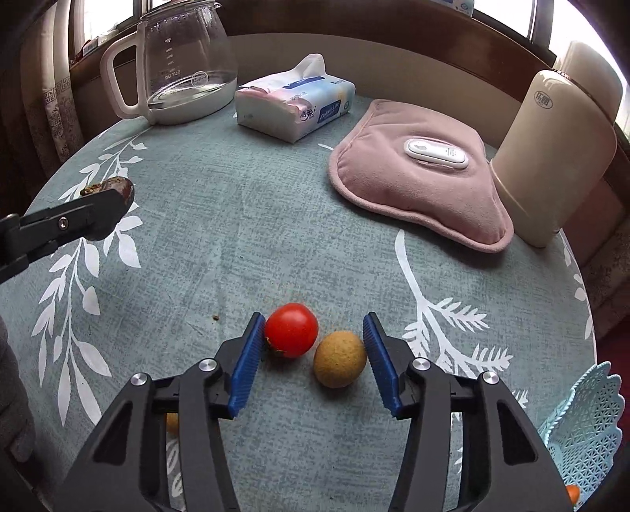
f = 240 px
Zoomed in at the bottom of this image and scrolling up, which of the tissue pack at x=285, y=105 or the red tomato at x=291, y=327 comes into view first? the red tomato
Counting pixel rows from the top of the image, which of the tissue pack or the red tomato at x=291, y=327 has the higher row index? the red tomato
If I'm setting the tissue pack down, will it need more room than the red tomato at x=291, y=327? yes
With +z pointing forward from the camera, does the tissue pack have the lesser z coordinate compared with the red tomato at x=291, y=327? no
Is it a mistake to think the tissue pack is larger in real life than the red tomato at x=291, y=327? no
